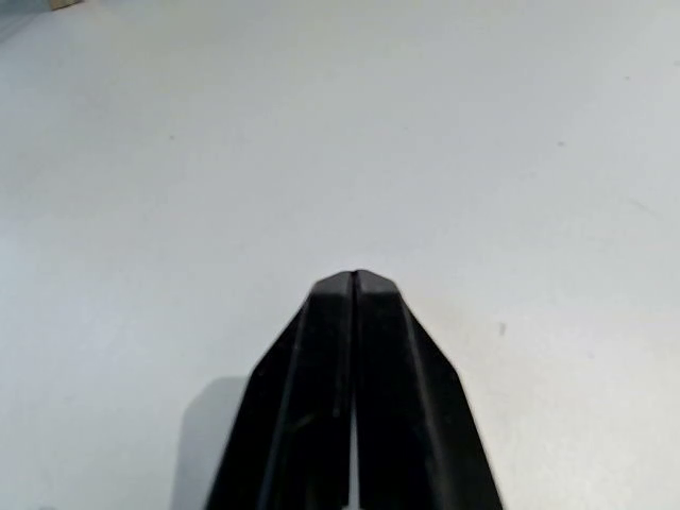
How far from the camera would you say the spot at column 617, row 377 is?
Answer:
Maybe 8.9 centimetres.
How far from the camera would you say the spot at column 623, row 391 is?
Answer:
Maybe 8.7 centimetres.
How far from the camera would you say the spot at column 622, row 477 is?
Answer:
Maybe 7.7 centimetres.
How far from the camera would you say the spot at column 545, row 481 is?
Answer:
Maybe 7.9 centimetres.
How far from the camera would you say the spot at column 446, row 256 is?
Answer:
Maybe 11.4 centimetres.
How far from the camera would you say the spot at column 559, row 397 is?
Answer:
Maybe 8.8 centimetres.
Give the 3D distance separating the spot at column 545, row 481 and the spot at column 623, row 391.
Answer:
Best guess: 3.3 centimetres.
